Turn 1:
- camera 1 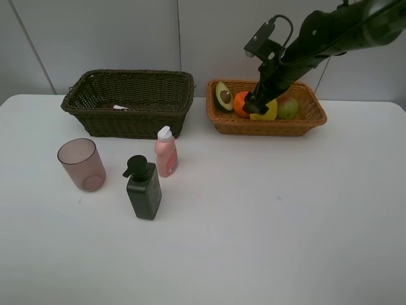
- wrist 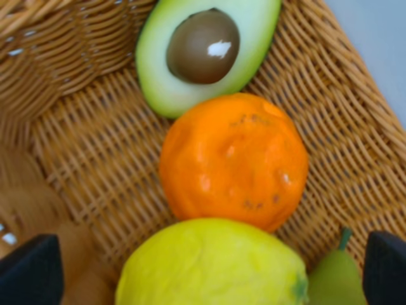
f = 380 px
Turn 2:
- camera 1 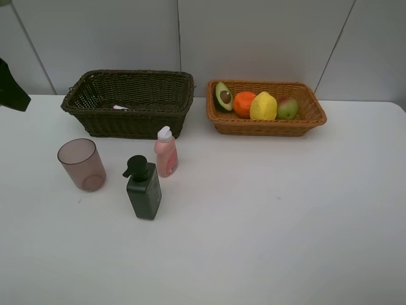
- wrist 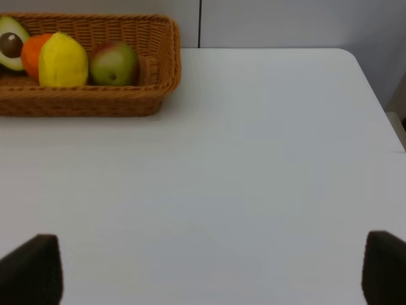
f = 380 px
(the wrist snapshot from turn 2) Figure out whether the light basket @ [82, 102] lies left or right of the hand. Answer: Left.
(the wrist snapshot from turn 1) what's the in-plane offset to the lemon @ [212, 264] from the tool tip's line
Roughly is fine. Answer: Left: 0.00 metres, down: 0.02 metres.
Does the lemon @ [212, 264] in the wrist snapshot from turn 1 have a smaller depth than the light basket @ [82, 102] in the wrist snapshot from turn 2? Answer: Yes.
